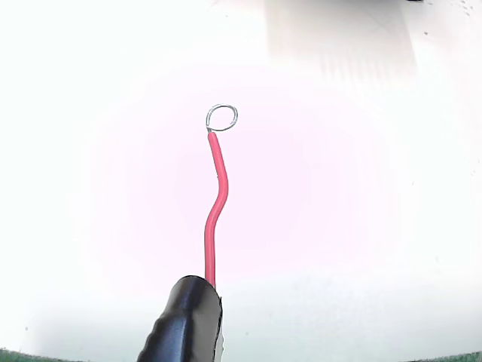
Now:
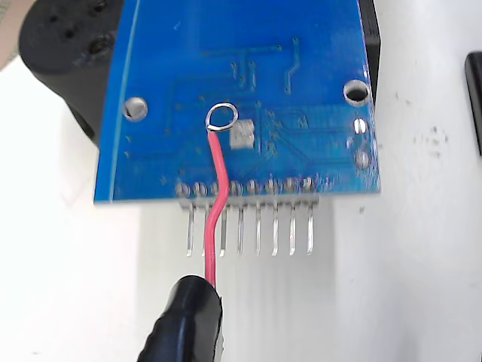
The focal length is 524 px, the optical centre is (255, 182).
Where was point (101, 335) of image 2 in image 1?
[244, 101]
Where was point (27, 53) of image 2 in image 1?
out of view
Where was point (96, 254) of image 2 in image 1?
[238, 48]
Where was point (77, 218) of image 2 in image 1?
[219, 26]
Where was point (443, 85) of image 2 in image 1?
out of view
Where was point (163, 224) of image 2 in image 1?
[294, 32]
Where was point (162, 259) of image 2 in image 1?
[295, 52]
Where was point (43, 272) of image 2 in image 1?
[185, 61]
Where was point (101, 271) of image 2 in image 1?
[243, 58]
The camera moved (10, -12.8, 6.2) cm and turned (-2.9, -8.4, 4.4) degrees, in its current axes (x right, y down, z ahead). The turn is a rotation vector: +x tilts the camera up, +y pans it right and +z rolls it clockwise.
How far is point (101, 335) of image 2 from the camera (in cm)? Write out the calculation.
Match in image 1: (244, 101)
Lens distortion: too large to triangulate
Depth ≈ 21.4 cm
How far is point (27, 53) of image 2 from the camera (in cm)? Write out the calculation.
Match in image 1: out of view, so can't triangulate
Depth ≈ 19.4 cm
